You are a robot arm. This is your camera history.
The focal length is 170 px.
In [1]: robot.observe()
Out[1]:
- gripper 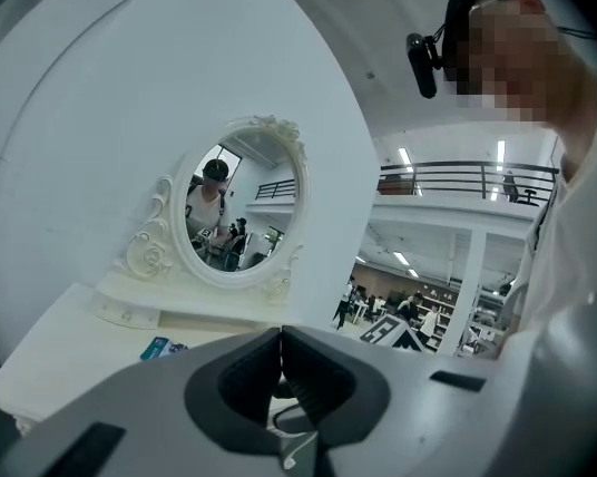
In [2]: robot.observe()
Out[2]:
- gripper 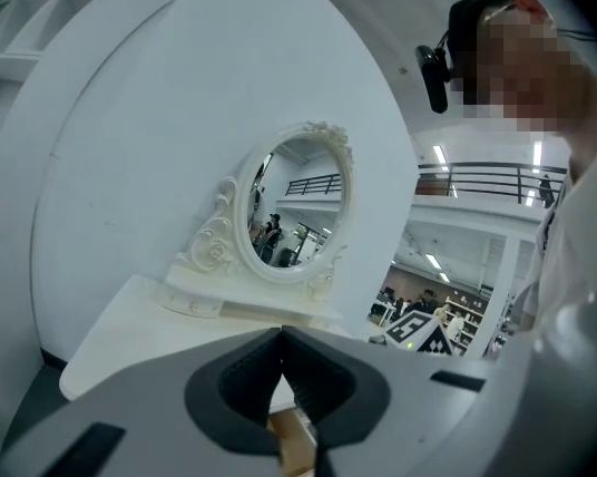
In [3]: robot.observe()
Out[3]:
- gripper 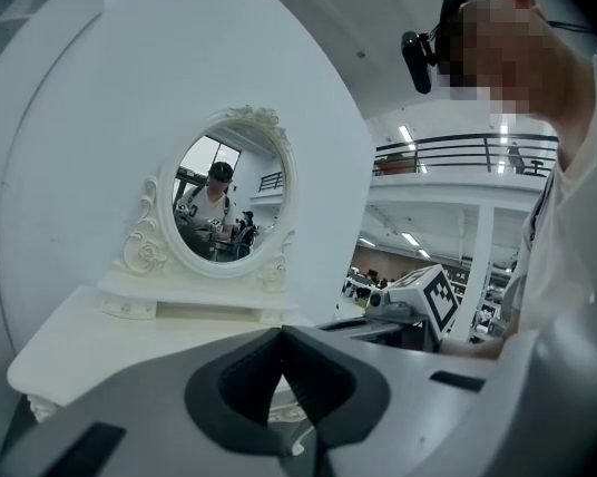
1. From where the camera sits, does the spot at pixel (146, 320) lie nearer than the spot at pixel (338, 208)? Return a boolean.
true
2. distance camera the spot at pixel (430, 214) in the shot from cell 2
Roughly 2.621 meters.
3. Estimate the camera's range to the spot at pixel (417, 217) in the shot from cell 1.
The camera is 2.585 meters from the spot at pixel (417, 217) in the shot from cell 1.
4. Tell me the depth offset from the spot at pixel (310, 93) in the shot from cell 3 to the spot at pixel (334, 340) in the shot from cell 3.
About -0.651 meters.
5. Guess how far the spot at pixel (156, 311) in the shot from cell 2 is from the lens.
0.329 meters or so.
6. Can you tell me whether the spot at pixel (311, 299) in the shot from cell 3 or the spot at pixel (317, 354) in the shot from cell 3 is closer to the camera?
It's the spot at pixel (317, 354) in the shot from cell 3.
